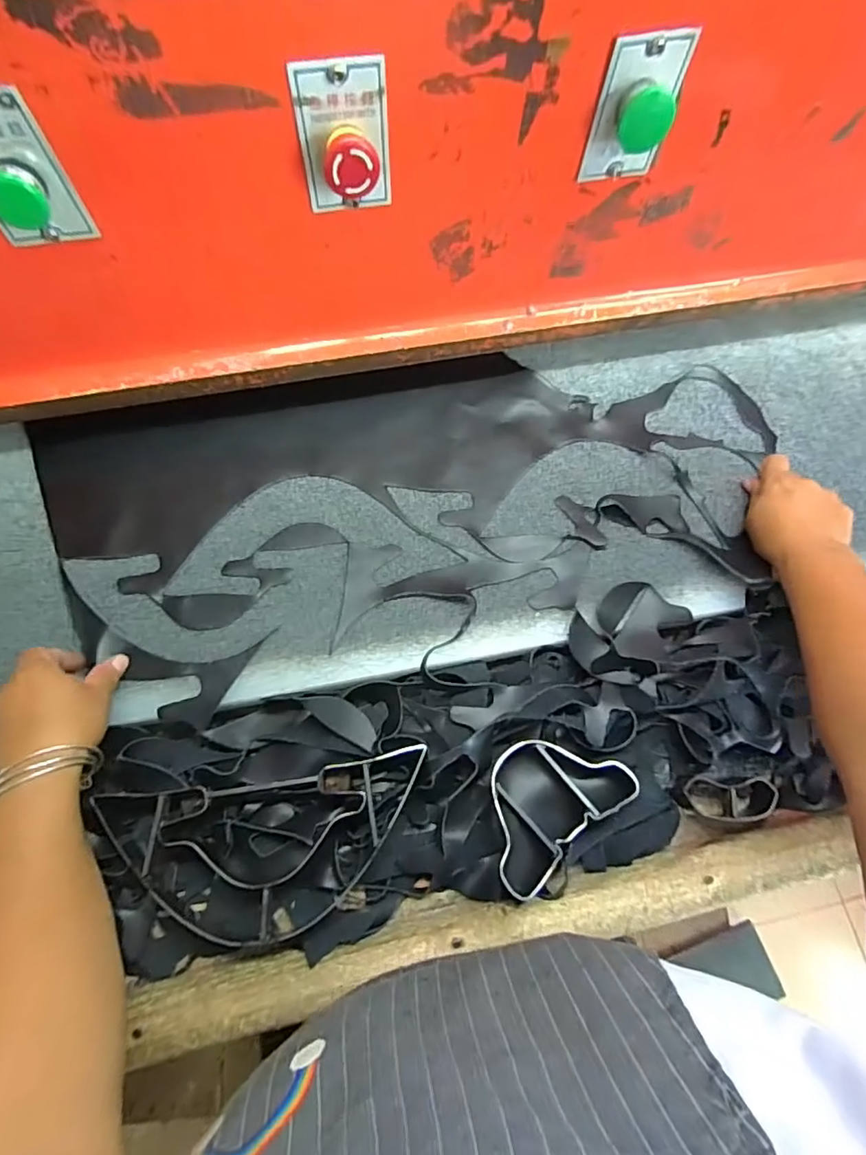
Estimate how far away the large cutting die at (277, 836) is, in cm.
41.9
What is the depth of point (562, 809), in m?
0.42
